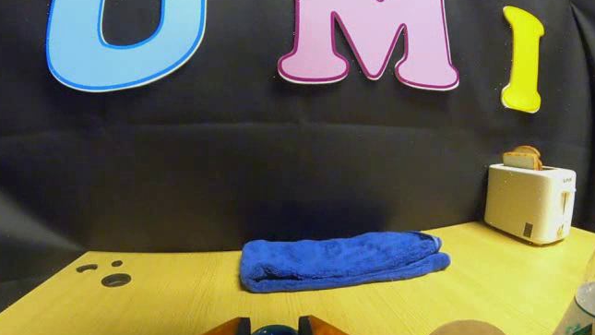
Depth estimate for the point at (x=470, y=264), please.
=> 40.8 cm
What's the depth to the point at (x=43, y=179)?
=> 39.5 cm
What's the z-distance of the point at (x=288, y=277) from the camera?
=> 41.6 cm
